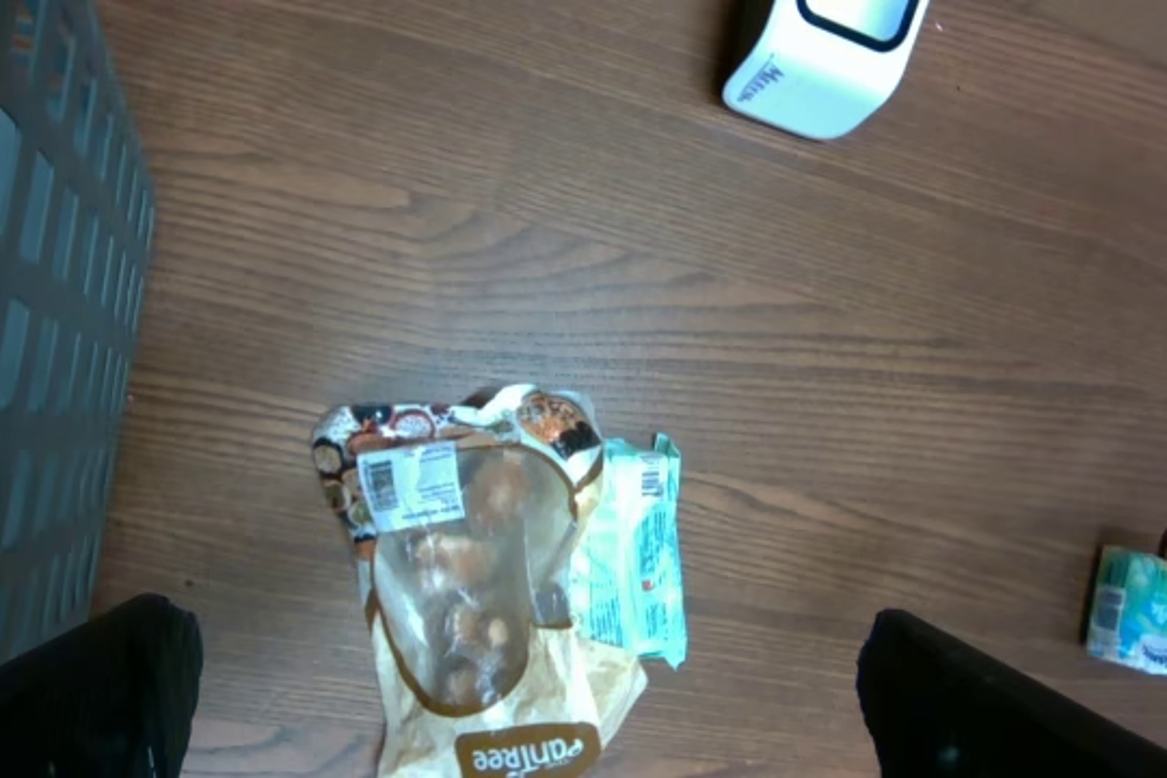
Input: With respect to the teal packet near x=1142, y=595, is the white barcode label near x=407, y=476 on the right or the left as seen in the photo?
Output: Left
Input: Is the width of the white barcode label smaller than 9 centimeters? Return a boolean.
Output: True
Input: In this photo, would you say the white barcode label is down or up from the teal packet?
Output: Up
